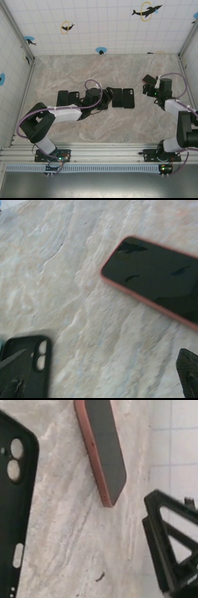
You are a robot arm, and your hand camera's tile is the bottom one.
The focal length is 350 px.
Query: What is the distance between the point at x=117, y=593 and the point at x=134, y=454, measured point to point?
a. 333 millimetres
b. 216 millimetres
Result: b
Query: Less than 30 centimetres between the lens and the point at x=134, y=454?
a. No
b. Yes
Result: a
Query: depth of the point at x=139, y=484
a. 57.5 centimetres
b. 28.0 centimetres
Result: a
